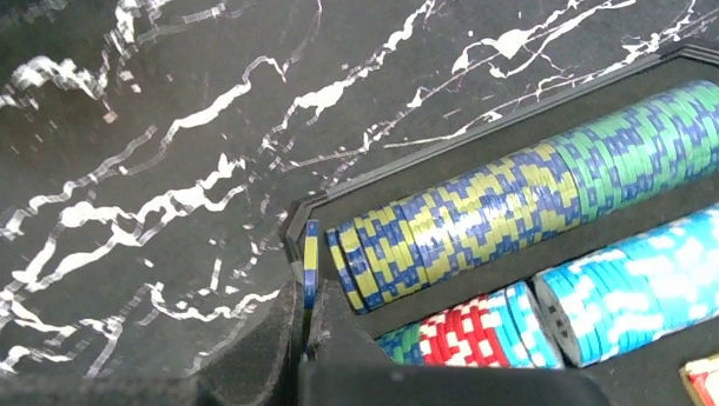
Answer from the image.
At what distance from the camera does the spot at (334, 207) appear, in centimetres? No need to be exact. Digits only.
23
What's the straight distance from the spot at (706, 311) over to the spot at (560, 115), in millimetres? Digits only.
95
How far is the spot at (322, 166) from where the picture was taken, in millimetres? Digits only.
288
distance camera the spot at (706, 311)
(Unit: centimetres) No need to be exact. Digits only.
19
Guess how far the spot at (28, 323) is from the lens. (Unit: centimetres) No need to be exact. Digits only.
28
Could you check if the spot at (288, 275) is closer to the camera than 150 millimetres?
no
